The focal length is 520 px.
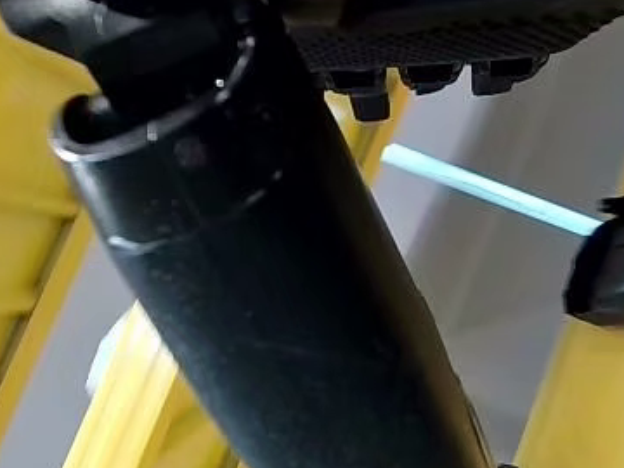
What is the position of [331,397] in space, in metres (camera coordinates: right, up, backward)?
(0.003, -0.022, -0.073)

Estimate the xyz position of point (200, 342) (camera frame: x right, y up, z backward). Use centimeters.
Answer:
(-1.4, -1.4, -7.0)

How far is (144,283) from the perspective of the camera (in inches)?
2.66

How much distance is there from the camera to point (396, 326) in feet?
0.240

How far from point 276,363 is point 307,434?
0.013 metres

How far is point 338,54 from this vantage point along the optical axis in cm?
7.7

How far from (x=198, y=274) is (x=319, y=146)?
0.070ft

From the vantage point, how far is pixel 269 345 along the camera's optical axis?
0.069 meters

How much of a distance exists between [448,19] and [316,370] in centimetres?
4.9

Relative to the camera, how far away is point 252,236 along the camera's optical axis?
0.063 meters

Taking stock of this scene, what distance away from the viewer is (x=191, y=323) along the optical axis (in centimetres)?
6.9

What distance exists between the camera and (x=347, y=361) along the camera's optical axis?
71 millimetres

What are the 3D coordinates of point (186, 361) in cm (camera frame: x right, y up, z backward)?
(-1.7, -1.7, -7.4)

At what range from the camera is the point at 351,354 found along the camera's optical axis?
71mm

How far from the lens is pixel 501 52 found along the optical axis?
0.074m

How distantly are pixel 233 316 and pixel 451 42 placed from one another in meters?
0.049

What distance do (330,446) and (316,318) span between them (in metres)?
0.021

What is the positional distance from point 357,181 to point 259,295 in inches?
0.80
